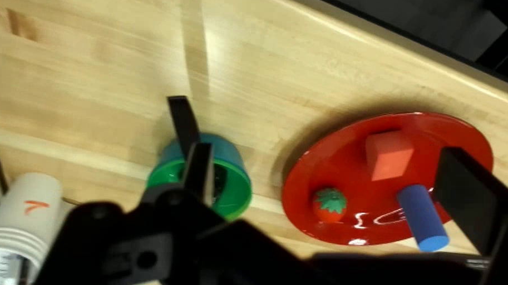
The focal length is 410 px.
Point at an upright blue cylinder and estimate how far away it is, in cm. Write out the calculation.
Position in the image: (420, 216)
Endpoints: (408, 224), (437, 211)
Apparent size = sqrt((437 - 408)**2 + (224 - 211)**2) = 32 px
Real size ~ 3.7 cm
Depth = focal length * real size / apparent size = 410 * 3.7 / 32 = 47.4 cm
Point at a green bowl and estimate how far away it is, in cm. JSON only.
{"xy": [235, 189], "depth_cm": 47.7}
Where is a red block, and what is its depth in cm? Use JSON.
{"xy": [389, 154], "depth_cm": 43.6}
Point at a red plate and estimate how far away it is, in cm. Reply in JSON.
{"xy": [351, 148], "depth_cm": 48.3}
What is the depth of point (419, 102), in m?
0.448
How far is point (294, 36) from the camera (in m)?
0.389
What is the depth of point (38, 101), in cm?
42.7
